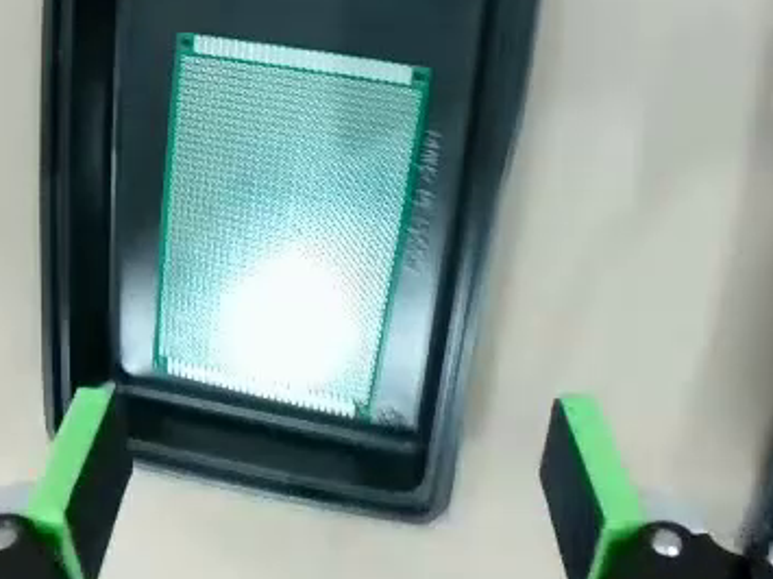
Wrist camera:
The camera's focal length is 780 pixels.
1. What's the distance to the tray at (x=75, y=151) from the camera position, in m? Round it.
Roughly 0.23 m.
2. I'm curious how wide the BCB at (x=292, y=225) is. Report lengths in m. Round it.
Somewhere near 0.08 m.
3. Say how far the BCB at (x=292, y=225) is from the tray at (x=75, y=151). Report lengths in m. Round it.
Best guess: 0.07 m.
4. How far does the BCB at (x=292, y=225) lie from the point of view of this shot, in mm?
249 mm or so.
